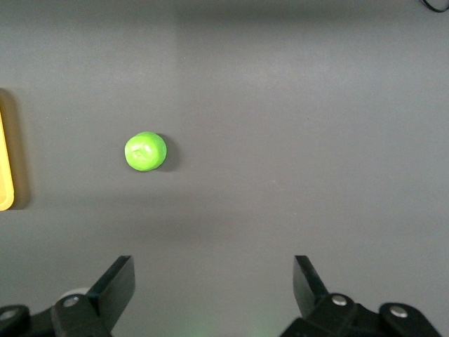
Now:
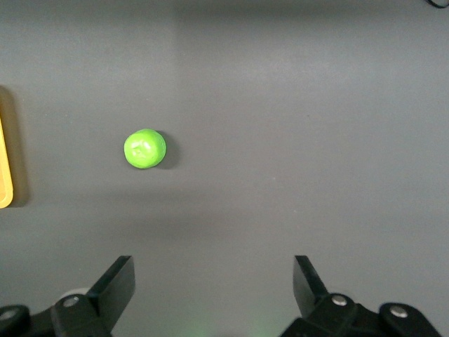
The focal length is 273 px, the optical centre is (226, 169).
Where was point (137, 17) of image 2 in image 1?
[138, 21]
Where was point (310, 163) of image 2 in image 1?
[310, 166]
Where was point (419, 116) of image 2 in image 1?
[418, 119]
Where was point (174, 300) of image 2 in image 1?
[174, 302]
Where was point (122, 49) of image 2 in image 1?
[123, 52]
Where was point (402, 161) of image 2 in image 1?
[402, 164]
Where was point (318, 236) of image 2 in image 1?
[319, 239]
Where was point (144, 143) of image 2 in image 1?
[144, 146]
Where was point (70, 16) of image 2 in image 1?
[72, 20]
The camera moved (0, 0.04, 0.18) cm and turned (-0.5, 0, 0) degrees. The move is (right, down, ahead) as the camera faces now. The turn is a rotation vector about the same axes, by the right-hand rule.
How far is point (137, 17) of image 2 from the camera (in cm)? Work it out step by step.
Match in image 1: (138, 21)
Lens distortion: small
Without the rotation = (138, 21) rotated by (0.5, 0, 0) degrees = (138, 18)
Parallax in x = 138 − 137 = 1 px, too small to triangulate
Estimated depth ≈ 51.7 cm
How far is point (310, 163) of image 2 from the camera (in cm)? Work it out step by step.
Match in image 1: (310, 166)
Lens distortion: small
Without the rotation = (310, 166) rotated by (0.5, 0, 0) degrees = (310, 164)
Parallax in y = 164 − 163 = 1 px, too small to triangulate
Estimated depth ≈ 56.5 cm
